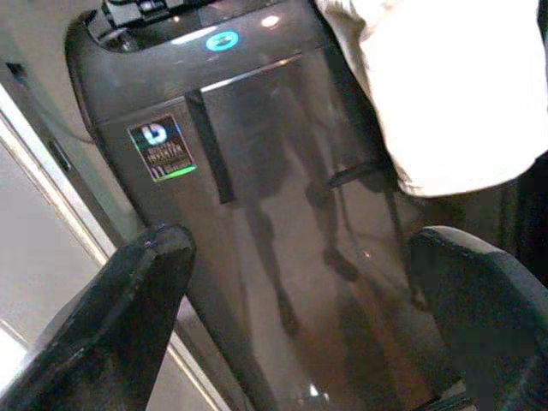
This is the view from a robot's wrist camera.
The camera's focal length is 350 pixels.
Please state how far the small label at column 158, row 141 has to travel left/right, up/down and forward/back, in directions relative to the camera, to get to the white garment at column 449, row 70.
Right: 26.8 centimetres, up: 5.5 centimetres and back: 4.0 centimetres.
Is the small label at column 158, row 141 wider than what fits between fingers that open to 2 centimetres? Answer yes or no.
Yes.
